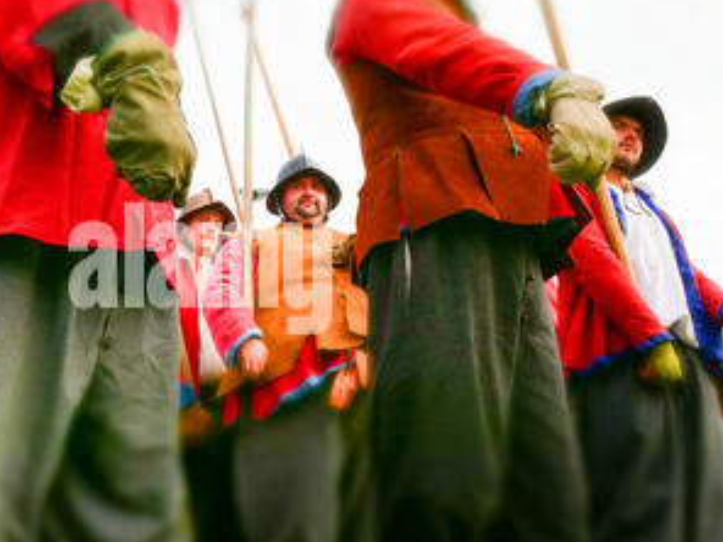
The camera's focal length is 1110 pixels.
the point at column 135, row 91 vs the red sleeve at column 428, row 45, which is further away red sleeve at column 428, row 45
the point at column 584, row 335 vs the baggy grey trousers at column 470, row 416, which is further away point at column 584, row 335
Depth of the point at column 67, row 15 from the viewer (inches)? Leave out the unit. 77.1
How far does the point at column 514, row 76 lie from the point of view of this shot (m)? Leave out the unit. 2.210
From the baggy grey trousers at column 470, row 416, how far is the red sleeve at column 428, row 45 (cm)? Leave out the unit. 76.7
